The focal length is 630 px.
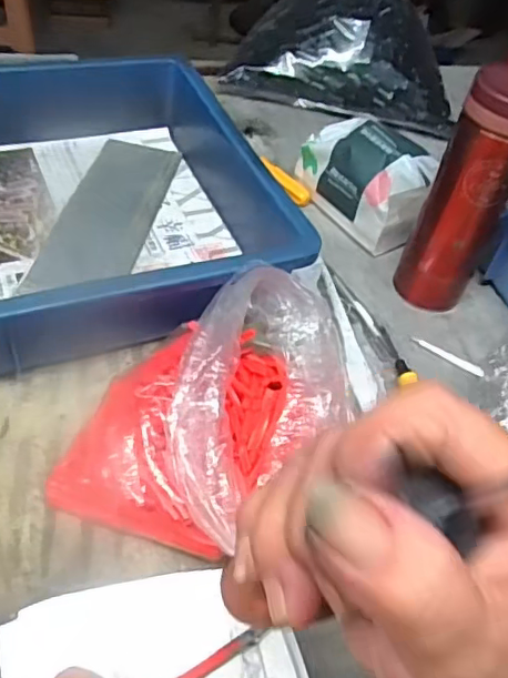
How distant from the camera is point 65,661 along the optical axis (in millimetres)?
290

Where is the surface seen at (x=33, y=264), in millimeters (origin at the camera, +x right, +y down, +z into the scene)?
(-170, -57, 482)

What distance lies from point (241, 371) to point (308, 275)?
143 mm

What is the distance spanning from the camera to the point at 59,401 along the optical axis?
0.416 meters

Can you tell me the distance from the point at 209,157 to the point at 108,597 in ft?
1.243

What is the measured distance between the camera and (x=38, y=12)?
2282mm

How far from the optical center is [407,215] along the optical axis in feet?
1.791

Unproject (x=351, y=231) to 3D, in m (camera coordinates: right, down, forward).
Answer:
(0.089, -0.099, 0.581)

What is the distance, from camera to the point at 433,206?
1.613 feet

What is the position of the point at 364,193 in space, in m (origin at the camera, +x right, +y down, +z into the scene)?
(0.096, -0.126, 0.549)

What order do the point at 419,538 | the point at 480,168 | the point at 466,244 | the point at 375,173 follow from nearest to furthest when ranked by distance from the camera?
1. the point at 419,538
2. the point at 480,168
3. the point at 466,244
4. the point at 375,173

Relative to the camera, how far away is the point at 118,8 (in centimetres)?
239.1

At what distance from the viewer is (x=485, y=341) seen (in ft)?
1.701

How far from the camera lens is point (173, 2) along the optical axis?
2.452 meters

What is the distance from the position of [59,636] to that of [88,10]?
253.7cm

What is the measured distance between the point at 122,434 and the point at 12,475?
0.075m

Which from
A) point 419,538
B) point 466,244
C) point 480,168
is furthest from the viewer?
point 466,244

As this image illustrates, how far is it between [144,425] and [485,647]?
0.806 feet

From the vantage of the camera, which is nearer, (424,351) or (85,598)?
(85,598)

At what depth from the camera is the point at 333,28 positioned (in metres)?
0.682

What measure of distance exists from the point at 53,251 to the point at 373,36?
0.436 metres

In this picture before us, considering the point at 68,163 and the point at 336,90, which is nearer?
the point at 68,163

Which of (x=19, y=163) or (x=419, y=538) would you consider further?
(x=19, y=163)
